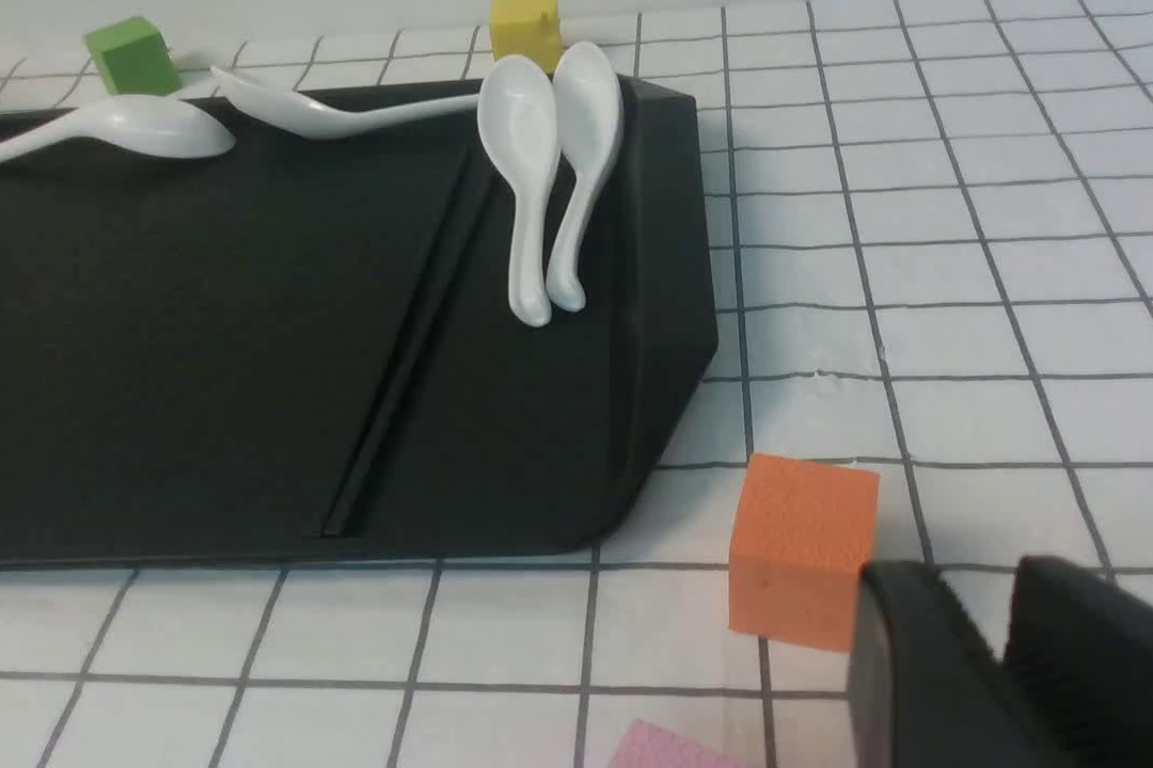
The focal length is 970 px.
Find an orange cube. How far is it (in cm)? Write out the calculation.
Pixel: (803, 544)
Edges: (783, 642), (817, 462)
Span in pixels = sqrt((817 - 783)^2 + (642 - 462)^2) = 183 px
Physical span: about 5.0 cm
Depth = focal length * physical span / span in pixels = 970 * 5.0 / 183 = 26.5 cm
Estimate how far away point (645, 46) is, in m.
0.544
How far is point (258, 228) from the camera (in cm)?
43.9
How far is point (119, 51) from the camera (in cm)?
53.6
